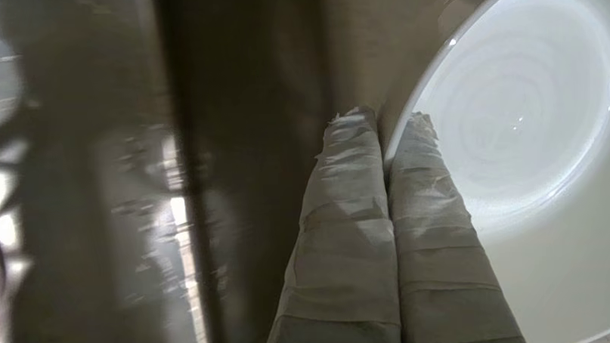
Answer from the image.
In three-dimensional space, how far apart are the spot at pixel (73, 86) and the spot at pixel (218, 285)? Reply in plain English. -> Estimated: 7.2 inches.
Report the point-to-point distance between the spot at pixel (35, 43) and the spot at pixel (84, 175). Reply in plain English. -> It comes to 3.9 inches.
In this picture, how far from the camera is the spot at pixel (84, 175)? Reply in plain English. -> Close to 14.5 inches.
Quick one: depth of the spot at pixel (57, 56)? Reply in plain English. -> It's roughly 14.0 inches from the lens.
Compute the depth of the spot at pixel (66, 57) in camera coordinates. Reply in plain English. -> Looks like 14.1 inches.
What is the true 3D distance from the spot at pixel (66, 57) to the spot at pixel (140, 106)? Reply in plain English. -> About 2.4 inches.
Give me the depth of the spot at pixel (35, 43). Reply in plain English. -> The spot at pixel (35, 43) sits about 13.7 inches away.
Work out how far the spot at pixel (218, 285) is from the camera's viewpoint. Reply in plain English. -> 15.2 inches or so.
